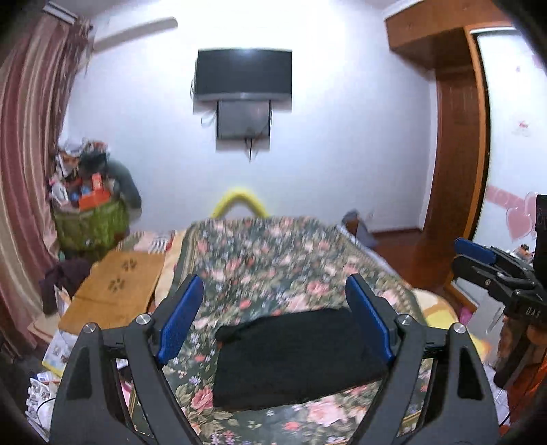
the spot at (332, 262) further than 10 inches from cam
yes
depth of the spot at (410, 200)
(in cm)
From the lens, the spot at (410, 200) is about 199.6 centimetres away.
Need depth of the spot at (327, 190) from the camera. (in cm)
The camera sees the spot at (327, 190) at a depth of 176.3 centimetres.
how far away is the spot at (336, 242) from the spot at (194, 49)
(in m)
The direct distance between the spot at (194, 49) and the spot at (336, 242) works out to 1.682 metres.
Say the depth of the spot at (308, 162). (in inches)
Seen from the camera, the spot at (308, 162) lies at a depth of 64.5 inches.
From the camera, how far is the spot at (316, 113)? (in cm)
The spot at (316, 113) has a depth from the camera of 149.4 centimetres.
